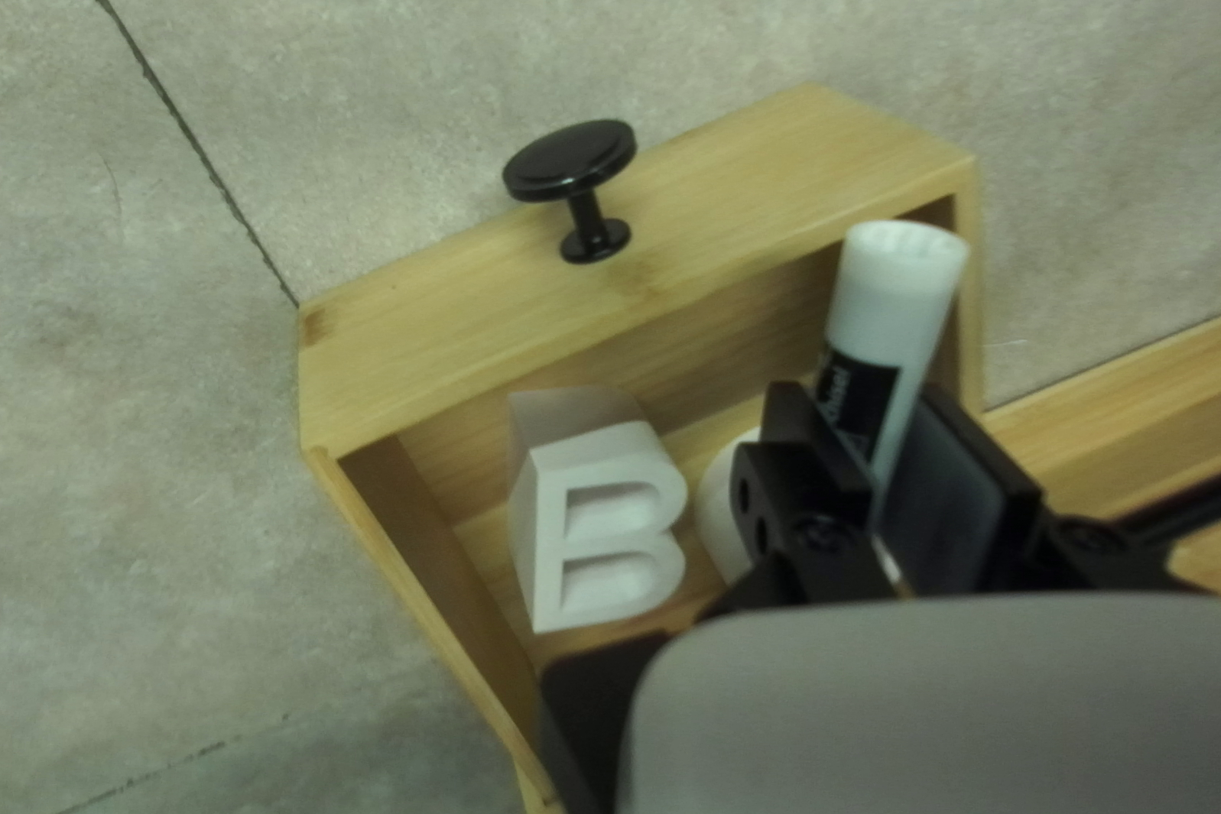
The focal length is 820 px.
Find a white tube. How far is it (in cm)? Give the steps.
Position in the image: (907, 256)
Endpoints: (826, 342), (924, 376)
Span in pixels = √((924 - 826)² + (376 - 342)²) = 104 px
Physical span ≈ 1.7 cm
Depth = focal length · physical span / span in pixels = 820 · 1.7 / 104 = 13.4 cm
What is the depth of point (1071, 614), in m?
0.081
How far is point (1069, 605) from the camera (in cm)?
8.2
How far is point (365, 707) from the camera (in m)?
0.343
